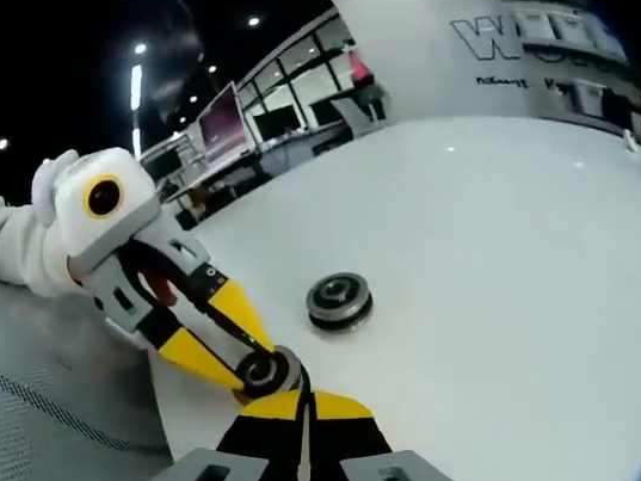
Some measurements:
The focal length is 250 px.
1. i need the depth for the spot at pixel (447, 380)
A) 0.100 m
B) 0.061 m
A)
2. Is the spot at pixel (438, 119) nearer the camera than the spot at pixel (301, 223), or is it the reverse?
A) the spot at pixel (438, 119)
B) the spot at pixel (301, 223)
B)
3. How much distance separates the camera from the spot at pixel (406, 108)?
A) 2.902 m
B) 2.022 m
B)
